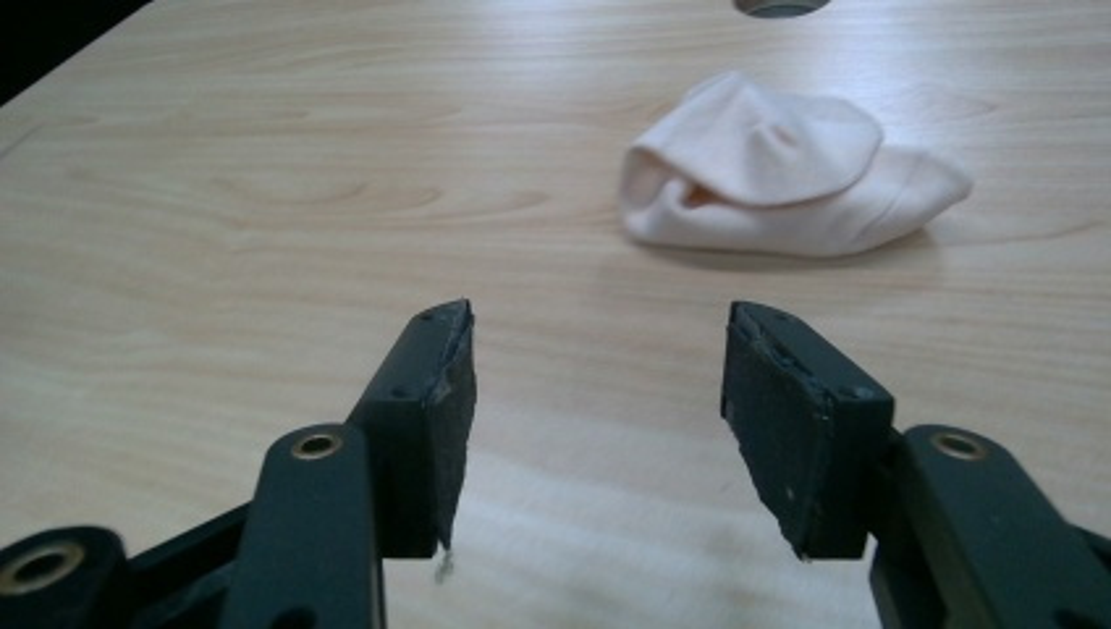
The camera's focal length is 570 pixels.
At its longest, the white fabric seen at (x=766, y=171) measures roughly 10.2 cm.
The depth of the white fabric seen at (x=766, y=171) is 17.4 cm.
